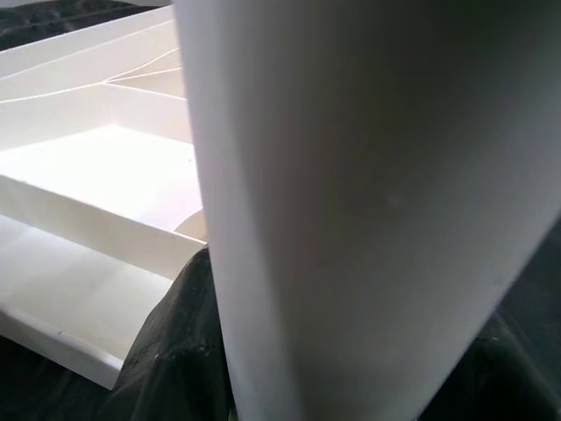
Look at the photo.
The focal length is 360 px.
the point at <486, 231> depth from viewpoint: 2.1 inches.
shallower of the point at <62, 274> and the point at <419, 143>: The point at <419, 143>.
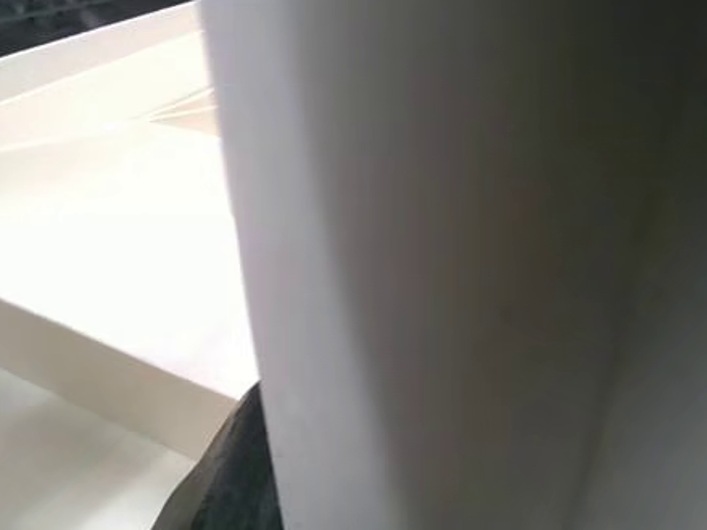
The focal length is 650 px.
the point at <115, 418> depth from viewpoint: 7.4 inches.
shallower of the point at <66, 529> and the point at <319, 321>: The point at <319, 321>.
